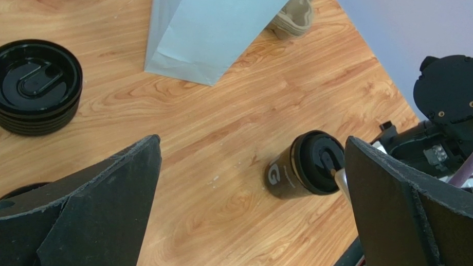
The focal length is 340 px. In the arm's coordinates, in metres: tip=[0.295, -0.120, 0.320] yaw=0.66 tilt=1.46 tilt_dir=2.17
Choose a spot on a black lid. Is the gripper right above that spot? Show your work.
Black lid: at (30, 71)
Spot straight below the gripper: (121, 248)
Gap right in the image: about -0.140 m
Gap up in the image: about 0.152 m
Image right, in the arm's axes = (cos(yaw), sin(yaw)) = (cos(0.66), sin(0.66)) = (0.790, 0.613)
Image up, in the arm's axes = (-sin(yaw), cos(yaw)) = (-0.613, 0.790)
Move = gap right * image right + gap up * image up = -0.140 * (0.790, 0.613) + 0.152 * (-0.613, 0.790) = (-0.204, 0.034) m
Target = tip + move = (0.295, -0.120) + (-0.204, 0.034) = (0.091, -0.086) m
Distance to move = sqrt((-0.204)^2 + 0.034^2) = 0.207 m
Lined up (within 0.02 m)? 0.207 >= 0.02, so no
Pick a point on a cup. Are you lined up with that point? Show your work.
Cup: at (300, 173)
Spot straight below the gripper: (121, 248)
Gap right in the image: about 0.186 m
Gap up in the image: about 0.093 m
Image right, in the arm's axes = (cos(yaw), sin(yaw)) = (cos(0.66), sin(0.66)) = (0.790, 0.613)
Image up, in the arm's axes = (-sin(yaw), cos(yaw)) = (-0.613, 0.790)
Move = gap right * image right + gap up * image up = 0.186 * (0.790, 0.613) + 0.093 * (-0.613, 0.790) = (0.090, 0.187) m
Target = tip + move = (0.295, -0.120) + (0.090, 0.187) = (0.385, 0.067) m
Distance to move = sqrt(0.090^2 + 0.187^2) = 0.208 m
Lined up (within 0.02 m)? 0.208 >= 0.02, so no
